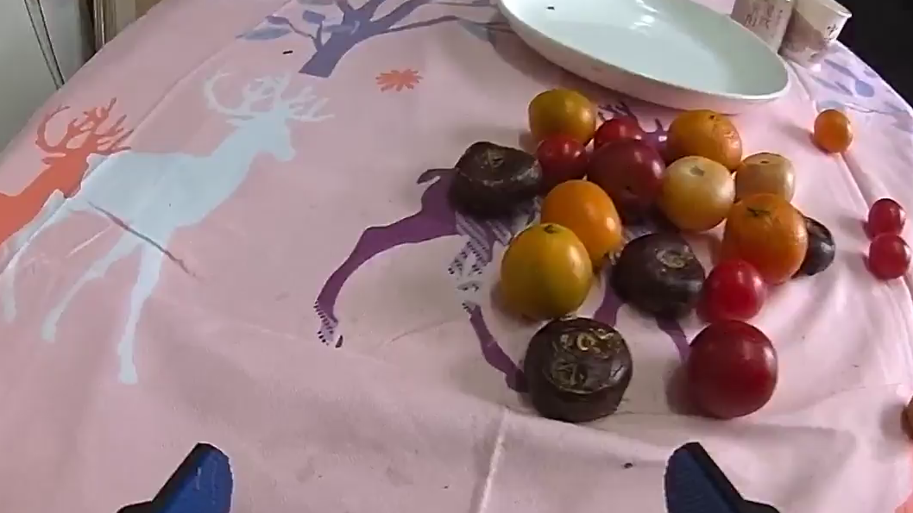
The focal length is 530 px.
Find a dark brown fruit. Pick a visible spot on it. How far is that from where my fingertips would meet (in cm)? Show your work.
Where the fingertips would meet: at (446, 441), depth: about 13.1 cm
Dark brown fruit: at (576, 366), depth: about 18.3 cm
Forward = object depth - fingertip depth = 18.3 - 13.1 = 5.2 cm
Right of the fingertips: about 4.6 cm
Down from the fingertips: about -1.2 cm
Straight-line distance = sqrt(forward^2 + right^2 + down^2) = sqrt(5.2^2 + 4.6^2 + (-1.2)^2) = 7.0 cm
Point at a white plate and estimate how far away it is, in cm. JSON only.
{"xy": [639, 40], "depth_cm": 42.2}
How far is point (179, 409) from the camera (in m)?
0.178
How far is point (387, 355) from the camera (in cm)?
20.6
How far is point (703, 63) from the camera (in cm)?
40.6
